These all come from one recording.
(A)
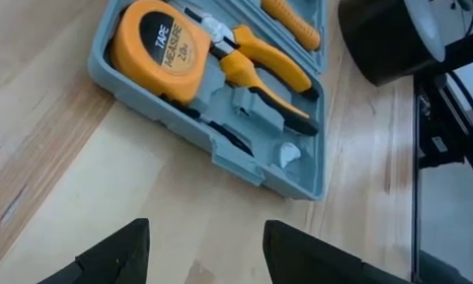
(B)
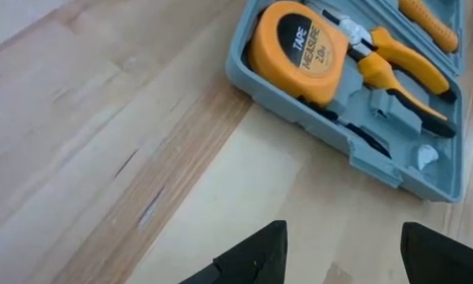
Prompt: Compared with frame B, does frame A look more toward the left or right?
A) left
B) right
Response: B

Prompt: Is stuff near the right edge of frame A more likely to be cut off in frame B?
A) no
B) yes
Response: B

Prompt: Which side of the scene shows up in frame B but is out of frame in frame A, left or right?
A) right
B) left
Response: B

